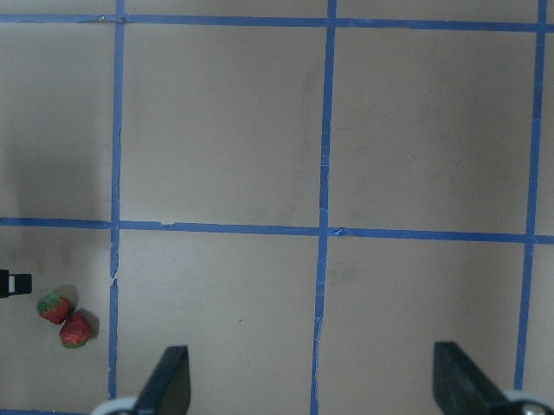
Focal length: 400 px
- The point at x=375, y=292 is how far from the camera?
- 18.5 inches.
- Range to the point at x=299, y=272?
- 18.6 inches.
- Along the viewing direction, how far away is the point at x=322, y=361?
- 18.8 inches.
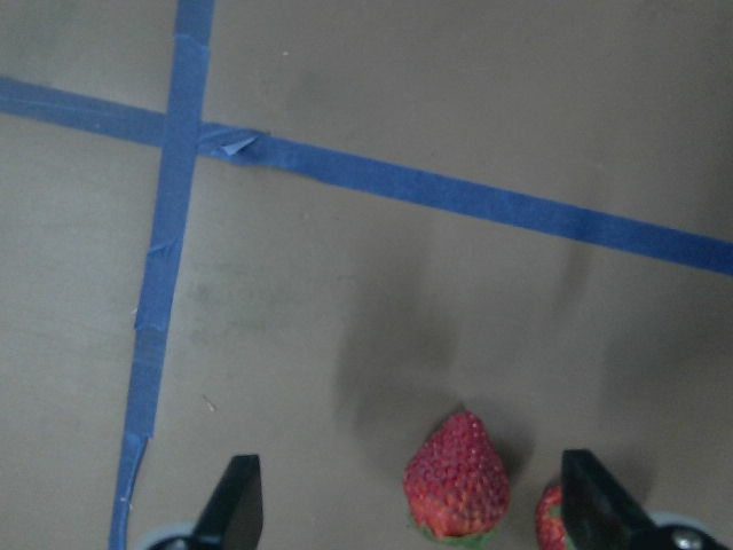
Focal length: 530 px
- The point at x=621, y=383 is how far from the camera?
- 7.0 inches.
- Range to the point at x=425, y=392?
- 7.1 inches.
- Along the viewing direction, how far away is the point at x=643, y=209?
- 6.4 inches.
